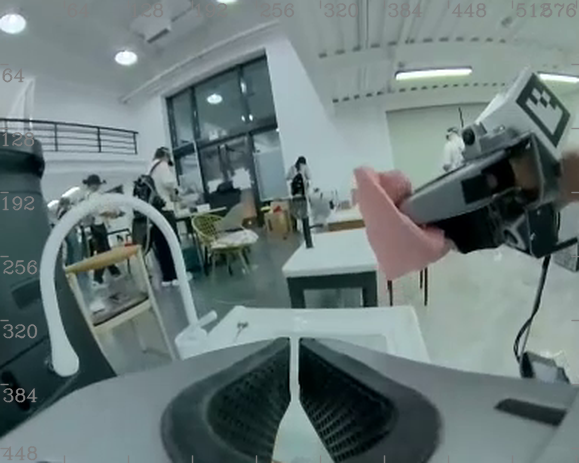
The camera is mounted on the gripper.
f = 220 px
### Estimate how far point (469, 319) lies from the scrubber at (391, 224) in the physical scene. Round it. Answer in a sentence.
Taking depth into account, the scrubber at (391, 224) and point (469, 319) are 201 cm apart.

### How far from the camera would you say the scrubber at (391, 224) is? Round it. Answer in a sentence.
Relative to the camera, the scrubber at (391, 224) sits at a depth of 16 cm.

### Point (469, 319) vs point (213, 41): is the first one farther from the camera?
Nope

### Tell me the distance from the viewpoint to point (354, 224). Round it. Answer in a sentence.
The distance between the lens and point (354, 224) is 246 cm.

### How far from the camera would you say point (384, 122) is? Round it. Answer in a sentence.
The distance from the camera to point (384, 122) is 511 cm.

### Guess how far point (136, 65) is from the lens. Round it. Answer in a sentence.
Point (136, 65) sits 447 cm from the camera.

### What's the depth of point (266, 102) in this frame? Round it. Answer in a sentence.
From the lens, point (266, 102) is about 565 cm away.

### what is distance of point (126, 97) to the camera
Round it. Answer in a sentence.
The distance between the camera and point (126, 97) comes out to 546 cm.

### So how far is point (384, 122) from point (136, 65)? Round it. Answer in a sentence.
The Euclidean distance from point (384, 122) to point (136, 65) measures 671 cm.

